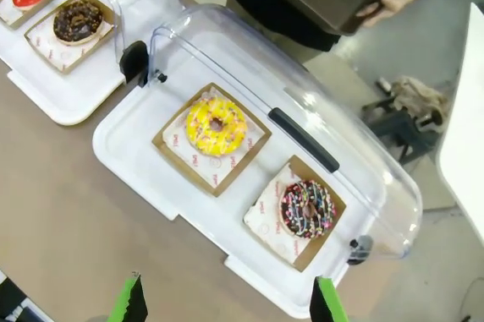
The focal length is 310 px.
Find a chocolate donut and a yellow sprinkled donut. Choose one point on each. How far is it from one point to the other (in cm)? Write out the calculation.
Chocolate donut: pixel (76, 22), depth ≈ 43.8 cm
Yellow sprinkled donut: pixel (216, 122), depth ≈ 46.8 cm
Gap in the image plane ≈ 31.4 cm
Depth gap = 46.8 - 43.8 = 3.0 cm
Total distance = sqrt(gap in the image plane^2 + depth gap^2) = sqrt(31.4^2 + 3.0^2) = 31.5 cm
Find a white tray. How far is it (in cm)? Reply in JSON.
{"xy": [69, 97], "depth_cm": 44.1}
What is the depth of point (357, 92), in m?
1.63
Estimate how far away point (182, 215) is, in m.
0.45
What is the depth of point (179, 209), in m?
0.46
